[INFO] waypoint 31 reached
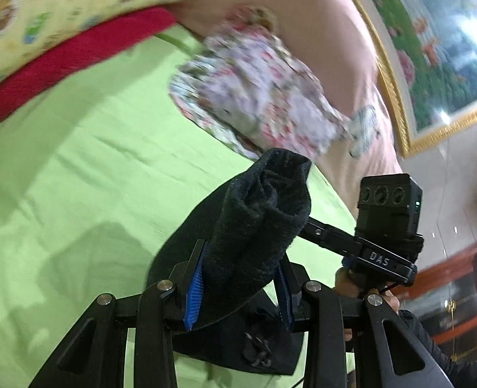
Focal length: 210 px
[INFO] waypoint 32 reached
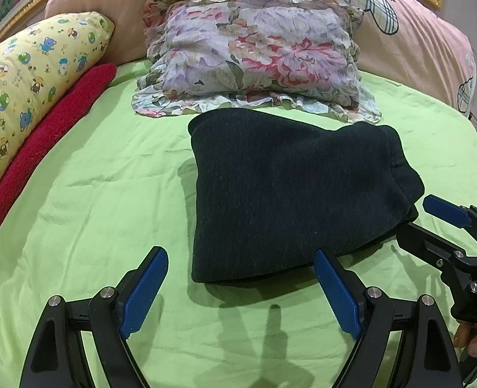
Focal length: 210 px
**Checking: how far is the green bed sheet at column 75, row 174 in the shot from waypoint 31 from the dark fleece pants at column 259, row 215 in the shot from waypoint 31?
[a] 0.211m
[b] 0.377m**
a

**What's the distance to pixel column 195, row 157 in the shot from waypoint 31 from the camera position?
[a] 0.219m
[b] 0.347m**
b

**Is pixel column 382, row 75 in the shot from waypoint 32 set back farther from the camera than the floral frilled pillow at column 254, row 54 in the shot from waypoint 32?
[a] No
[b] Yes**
b

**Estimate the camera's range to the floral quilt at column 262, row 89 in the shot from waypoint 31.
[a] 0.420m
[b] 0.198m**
a

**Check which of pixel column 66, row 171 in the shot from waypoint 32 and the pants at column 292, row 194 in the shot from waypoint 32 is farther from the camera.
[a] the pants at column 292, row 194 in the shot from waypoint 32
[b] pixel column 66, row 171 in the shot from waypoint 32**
b

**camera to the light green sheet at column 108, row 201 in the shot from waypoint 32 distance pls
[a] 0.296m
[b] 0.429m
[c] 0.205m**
c

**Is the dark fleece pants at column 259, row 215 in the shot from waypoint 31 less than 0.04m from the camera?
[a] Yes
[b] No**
b

